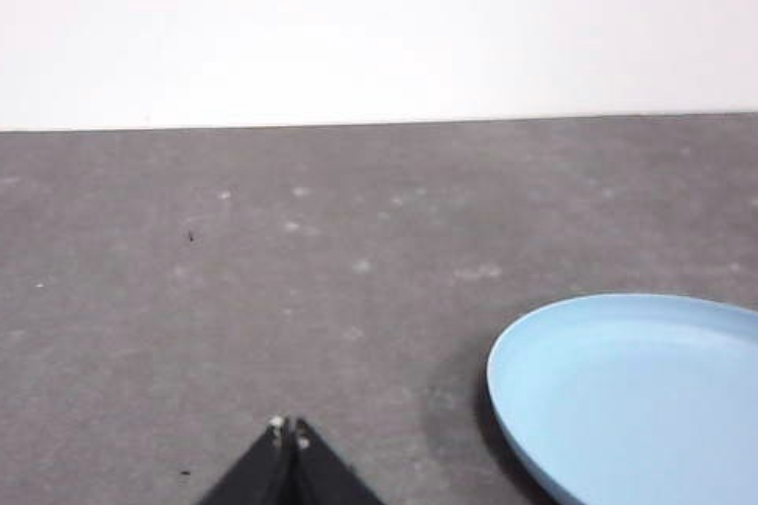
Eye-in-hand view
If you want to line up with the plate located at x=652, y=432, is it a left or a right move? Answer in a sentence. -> In the photo, the plate located at x=652, y=432 is found to the right of the gripper.
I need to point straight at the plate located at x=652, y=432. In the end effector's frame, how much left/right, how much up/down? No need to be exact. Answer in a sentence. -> The sideways and vertical offset from the gripper's axis to the plate located at x=652, y=432 is 17 centimetres to the right and 10 centimetres down.
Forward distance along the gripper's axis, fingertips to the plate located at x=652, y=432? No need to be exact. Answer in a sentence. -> To be level with the plate located at x=652, y=432, the gripper must still advance 17 centimetres.
